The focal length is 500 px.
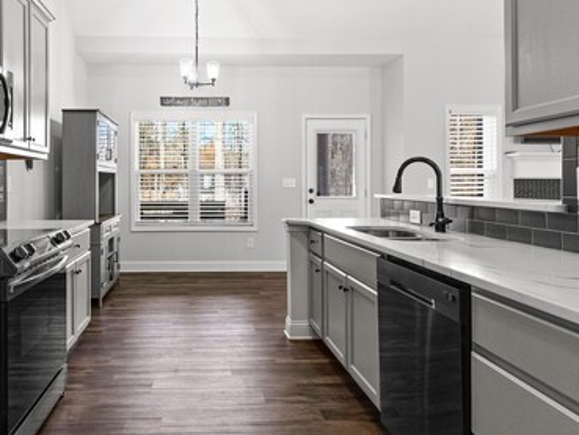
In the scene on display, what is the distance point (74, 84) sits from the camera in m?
5.53

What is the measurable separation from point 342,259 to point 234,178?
13.0ft

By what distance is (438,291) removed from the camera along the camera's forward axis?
6.07ft

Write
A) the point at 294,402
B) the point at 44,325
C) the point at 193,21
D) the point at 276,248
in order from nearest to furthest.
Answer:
the point at 44,325, the point at 294,402, the point at 193,21, the point at 276,248

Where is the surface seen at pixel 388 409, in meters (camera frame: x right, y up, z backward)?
(0.41, -0.82, -2.35)

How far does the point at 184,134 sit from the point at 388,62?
2.83m

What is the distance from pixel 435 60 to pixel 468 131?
0.98 meters

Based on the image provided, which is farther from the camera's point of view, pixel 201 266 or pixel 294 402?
pixel 201 266

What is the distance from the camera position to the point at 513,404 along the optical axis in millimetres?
1500

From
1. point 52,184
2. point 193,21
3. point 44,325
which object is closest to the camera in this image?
point 44,325

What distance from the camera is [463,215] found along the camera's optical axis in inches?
121

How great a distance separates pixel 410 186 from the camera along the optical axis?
260 inches

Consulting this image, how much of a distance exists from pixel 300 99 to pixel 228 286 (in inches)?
108

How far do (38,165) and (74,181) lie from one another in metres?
0.42

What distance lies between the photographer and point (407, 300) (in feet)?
6.88

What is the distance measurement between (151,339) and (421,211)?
216 cm

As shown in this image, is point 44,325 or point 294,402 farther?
point 294,402

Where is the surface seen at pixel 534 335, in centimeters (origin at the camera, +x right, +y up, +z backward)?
(60, -29, -141)

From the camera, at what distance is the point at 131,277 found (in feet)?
20.2

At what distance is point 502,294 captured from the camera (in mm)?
1503

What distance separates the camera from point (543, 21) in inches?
72.4

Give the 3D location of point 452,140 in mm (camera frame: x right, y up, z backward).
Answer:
(1988, 982, -6670)

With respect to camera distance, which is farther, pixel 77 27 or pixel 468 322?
pixel 77 27
